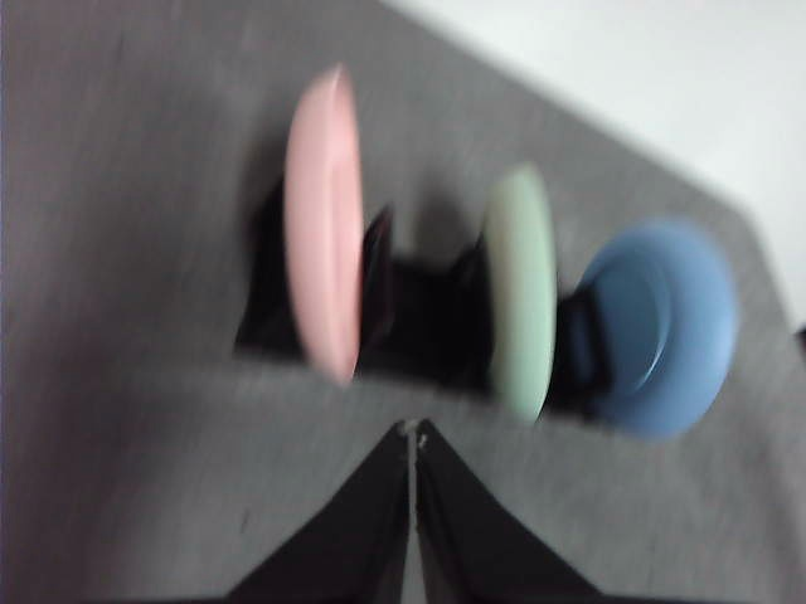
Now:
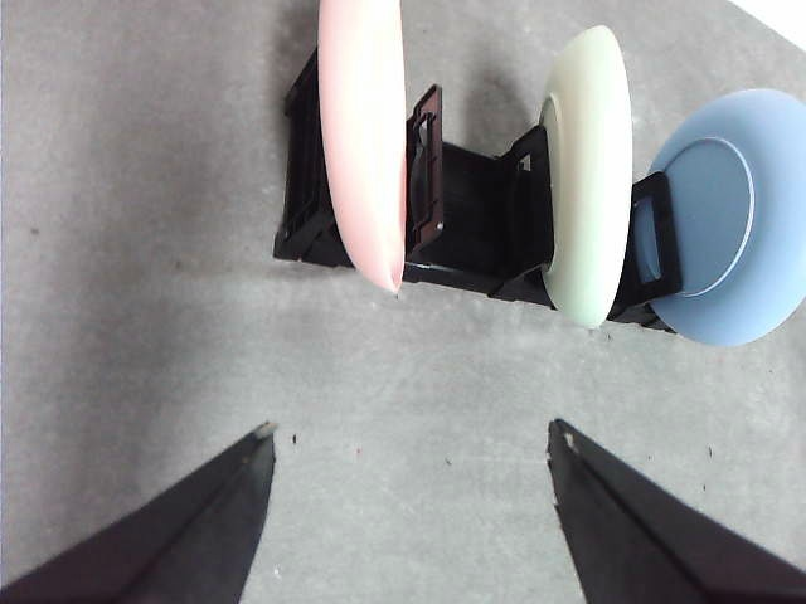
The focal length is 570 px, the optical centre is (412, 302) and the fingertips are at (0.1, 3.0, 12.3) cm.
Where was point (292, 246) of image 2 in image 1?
[252, 341]
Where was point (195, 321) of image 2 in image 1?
[155, 407]
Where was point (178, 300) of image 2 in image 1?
[141, 386]
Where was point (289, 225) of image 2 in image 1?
[250, 322]
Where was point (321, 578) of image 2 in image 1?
out of view
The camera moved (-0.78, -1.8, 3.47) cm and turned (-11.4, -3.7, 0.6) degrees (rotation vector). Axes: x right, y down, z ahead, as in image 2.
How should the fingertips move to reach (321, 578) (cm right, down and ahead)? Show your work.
In image 1: out of view, so can't triangulate
Depth ~ 33.2 cm
Right of the camera = (x - centre x) * depth / focal length = (321 - 412) * 33.2 / 570 = -5.3 cm
Down from the camera = (y - centre y) * depth / focal length = (578 - 302) * 33.2 / 570 = 16.1 cm
From the fingertips = (right, down, depth) - fingertips = (-5.3, 16.1, 33.2) - (0.1, 3.0, 12.3) = (-5.4, 13.1, 20.9) cm
Is that point where the fingertips would close? no
